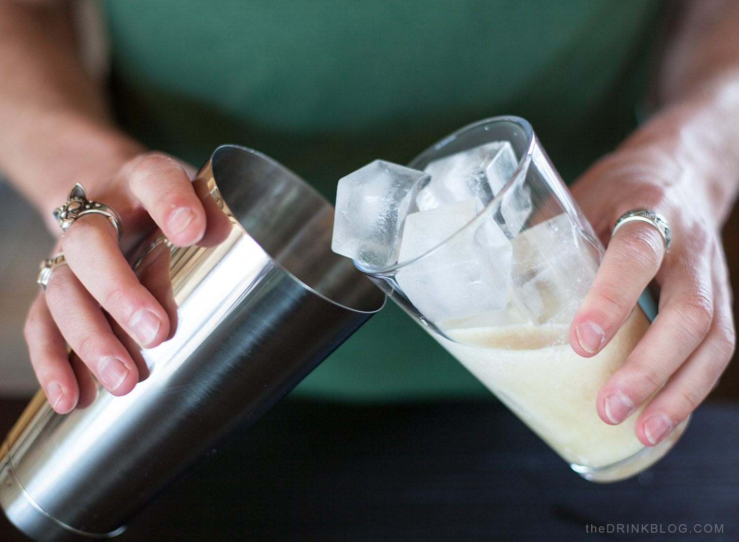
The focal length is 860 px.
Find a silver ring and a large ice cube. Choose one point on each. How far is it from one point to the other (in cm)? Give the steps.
Silver ring: pixel (85, 208), depth ≈ 36.3 cm
Large ice cube: pixel (454, 262), depth ≈ 30.7 cm
Gap in the image plane ≈ 15.2 cm
Depth gap = 36.3 - 30.7 = 5.6 cm
Distance = sqrt(gap in the image plane^2 + depth gap^2) = sqrt(15.2^2 + 5.6^2) = 16.2 cm
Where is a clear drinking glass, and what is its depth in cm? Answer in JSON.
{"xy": [529, 306], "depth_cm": 33.3}
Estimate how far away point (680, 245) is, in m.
0.37
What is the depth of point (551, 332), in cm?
33.8
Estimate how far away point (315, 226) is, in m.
0.41
